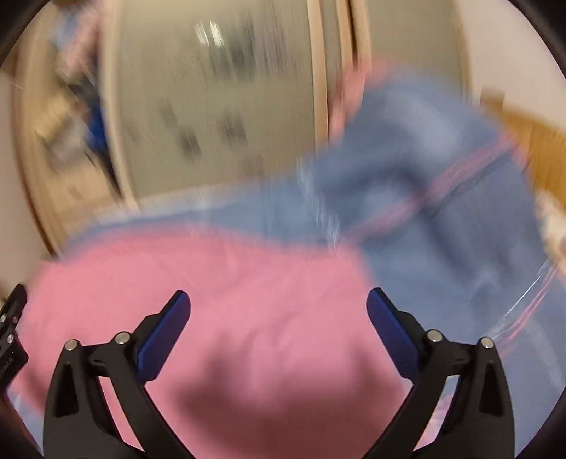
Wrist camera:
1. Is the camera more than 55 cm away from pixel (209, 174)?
Yes
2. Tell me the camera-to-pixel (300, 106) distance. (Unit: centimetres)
70.5 cm
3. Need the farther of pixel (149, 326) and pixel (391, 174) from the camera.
Pixel (391, 174)
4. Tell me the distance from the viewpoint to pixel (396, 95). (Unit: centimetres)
37.3 cm
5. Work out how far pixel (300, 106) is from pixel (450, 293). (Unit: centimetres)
74.9 cm
